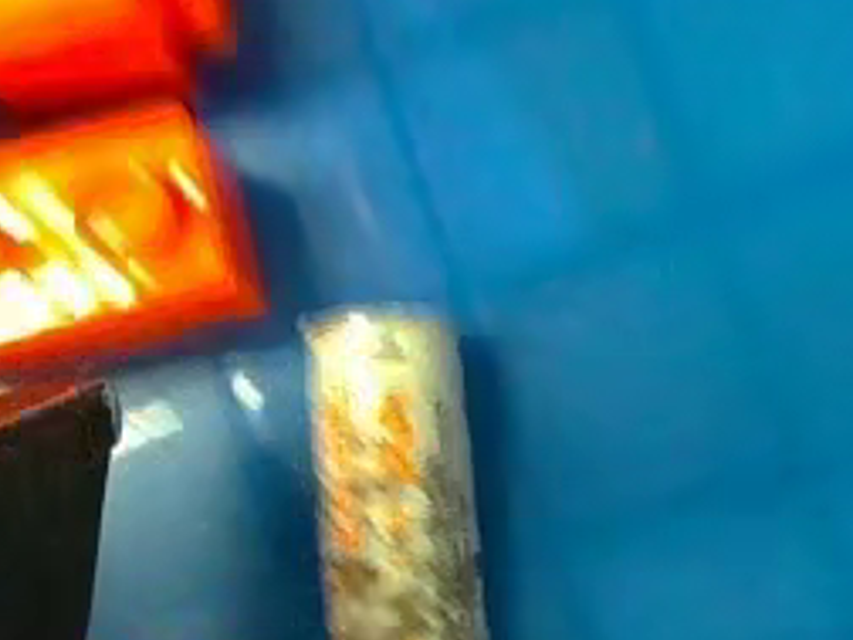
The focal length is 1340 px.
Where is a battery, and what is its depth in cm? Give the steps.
Position in the image: (390, 428)
Endpoints: (327, 582), (475, 568)
Span in pixels = sqrt((475 - 327)^2 + (582 - 568)^2) = 149 px
True span: about 1.3 cm
Depth = focal length * true span / span in pixels = 1340 * 1.3 / 149 = 11.7 cm
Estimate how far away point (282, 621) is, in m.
0.119
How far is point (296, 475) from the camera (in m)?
0.120
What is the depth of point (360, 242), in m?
0.122
